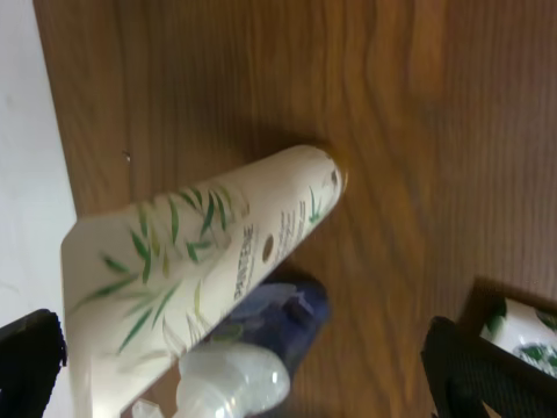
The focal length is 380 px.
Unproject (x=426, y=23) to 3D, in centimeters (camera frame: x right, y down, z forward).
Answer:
(8.3, -10.4, 22.0)

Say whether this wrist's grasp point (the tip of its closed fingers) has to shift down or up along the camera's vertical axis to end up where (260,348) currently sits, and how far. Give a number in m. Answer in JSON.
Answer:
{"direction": "down", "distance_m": 0.049}

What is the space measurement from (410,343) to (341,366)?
0.204ft

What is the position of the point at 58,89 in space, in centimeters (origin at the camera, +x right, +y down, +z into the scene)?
(-21.8, -11.9, 35.1)

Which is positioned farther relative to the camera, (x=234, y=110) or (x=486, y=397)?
(x=234, y=110)

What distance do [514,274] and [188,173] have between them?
24.3cm

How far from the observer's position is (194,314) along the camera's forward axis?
0.422 ft

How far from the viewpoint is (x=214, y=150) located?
301 mm

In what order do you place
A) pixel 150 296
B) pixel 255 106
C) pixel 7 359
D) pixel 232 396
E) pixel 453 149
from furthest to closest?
pixel 255 106, pixel 453 149, pixel 232 396, pixel 150 296, pixel 7 359

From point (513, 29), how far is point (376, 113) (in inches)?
3.07

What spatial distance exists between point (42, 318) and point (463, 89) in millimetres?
233

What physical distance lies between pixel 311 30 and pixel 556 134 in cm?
14.9

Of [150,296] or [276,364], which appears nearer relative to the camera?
[150,296]

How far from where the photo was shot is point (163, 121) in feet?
1.026

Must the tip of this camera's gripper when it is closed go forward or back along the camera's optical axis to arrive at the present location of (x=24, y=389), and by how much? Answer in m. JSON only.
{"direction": "back", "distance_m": 0.017}

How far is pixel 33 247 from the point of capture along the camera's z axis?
357 millimetres

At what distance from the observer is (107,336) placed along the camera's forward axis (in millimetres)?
104

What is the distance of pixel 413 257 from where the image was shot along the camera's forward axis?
265 millimetres

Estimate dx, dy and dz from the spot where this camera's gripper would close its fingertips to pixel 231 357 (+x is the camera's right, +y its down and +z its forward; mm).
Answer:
(-18, 53, 127)

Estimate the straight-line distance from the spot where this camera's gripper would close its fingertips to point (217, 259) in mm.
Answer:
42

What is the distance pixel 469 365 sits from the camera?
8.0 centimetres

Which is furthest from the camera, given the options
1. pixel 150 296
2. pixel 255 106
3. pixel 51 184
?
pixel 51 184

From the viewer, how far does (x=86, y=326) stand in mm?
101

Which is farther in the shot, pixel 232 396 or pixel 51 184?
pixel 51 184

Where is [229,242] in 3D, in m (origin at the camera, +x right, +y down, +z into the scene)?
(-0.018, 0.012, 0.136)

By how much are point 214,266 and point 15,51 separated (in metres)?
0.338

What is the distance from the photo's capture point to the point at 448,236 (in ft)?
0.827
